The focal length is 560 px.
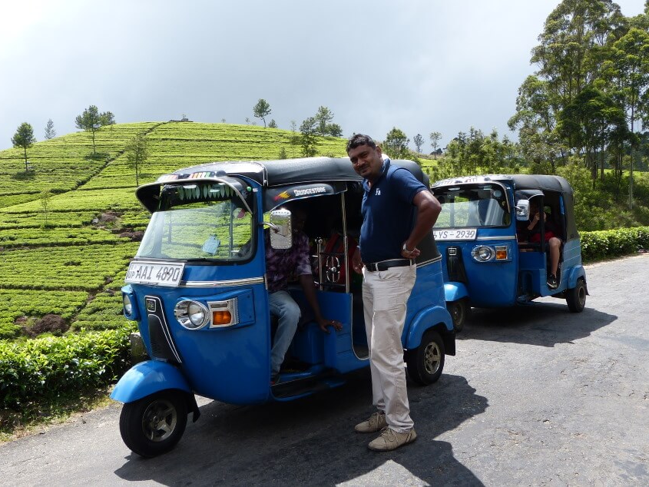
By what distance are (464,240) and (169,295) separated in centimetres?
578

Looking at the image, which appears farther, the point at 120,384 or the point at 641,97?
the point at 641,97

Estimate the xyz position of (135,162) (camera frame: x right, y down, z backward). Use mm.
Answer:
(-23279, -9984, -68580)

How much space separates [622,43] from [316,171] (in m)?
61.8

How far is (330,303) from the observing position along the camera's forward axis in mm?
5550

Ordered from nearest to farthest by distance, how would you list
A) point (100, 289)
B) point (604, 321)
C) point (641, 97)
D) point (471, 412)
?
point (471, 412), point (604, 321), point (100, 289), point (641, 97)

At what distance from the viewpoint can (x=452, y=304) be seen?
8.86 metres

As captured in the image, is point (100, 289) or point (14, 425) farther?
point (100, 289)

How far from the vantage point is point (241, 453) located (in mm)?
4656

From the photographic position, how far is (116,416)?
19.0 feet

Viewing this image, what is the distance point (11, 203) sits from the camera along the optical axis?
58.8 metres

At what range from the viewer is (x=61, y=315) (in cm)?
3078

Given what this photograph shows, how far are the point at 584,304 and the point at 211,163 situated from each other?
8.19 metres

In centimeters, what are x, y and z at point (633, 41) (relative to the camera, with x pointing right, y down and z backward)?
(3021, -1975, -5644)

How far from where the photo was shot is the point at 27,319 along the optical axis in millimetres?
30584

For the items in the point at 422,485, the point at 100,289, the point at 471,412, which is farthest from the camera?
the point at 100,289

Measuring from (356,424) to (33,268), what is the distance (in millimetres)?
40085

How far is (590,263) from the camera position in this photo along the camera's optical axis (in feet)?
61.7

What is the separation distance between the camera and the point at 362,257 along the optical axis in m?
4.78

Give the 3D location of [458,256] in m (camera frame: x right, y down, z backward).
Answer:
(2.18, 0.22, -9.29)

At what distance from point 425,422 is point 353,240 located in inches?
76.2

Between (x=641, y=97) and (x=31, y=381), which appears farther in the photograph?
(x=641, y=97)

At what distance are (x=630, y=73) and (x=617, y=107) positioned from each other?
5.02 metres
